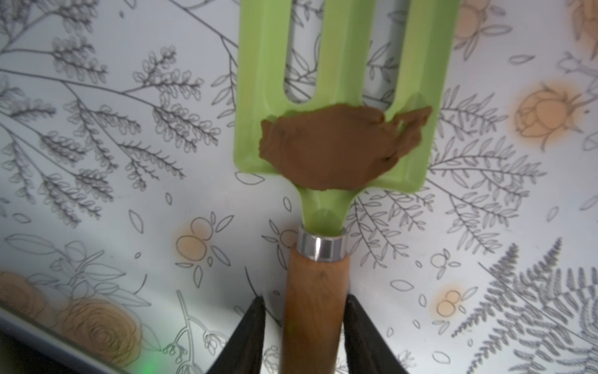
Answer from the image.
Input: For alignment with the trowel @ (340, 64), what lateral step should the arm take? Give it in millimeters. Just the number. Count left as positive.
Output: -12
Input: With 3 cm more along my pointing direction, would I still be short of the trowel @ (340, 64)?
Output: Nope
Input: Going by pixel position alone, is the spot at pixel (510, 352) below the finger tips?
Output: Yep
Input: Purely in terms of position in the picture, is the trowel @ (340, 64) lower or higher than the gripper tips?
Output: Higher
